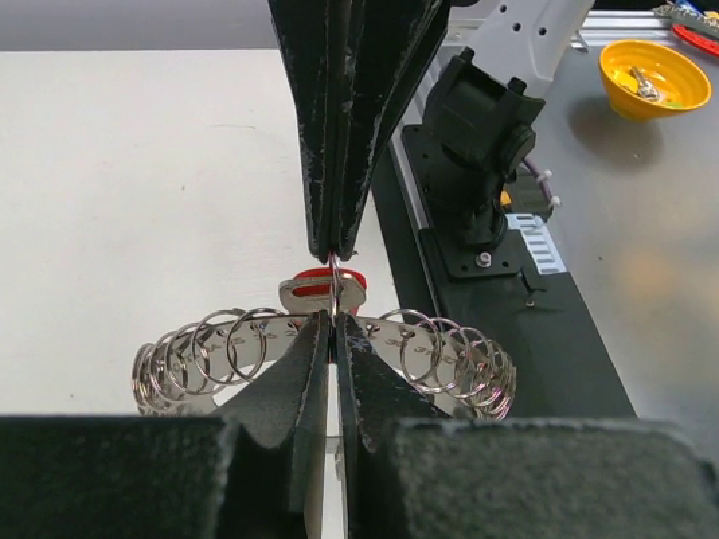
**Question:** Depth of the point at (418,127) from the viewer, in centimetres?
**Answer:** 57.1 centimeters.

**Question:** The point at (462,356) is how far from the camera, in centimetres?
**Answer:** 17.4 centimeters.

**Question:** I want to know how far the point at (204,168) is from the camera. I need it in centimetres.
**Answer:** 51.6 centimeters.

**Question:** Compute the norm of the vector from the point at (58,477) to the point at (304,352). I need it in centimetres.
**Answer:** 8.0 centimeters.

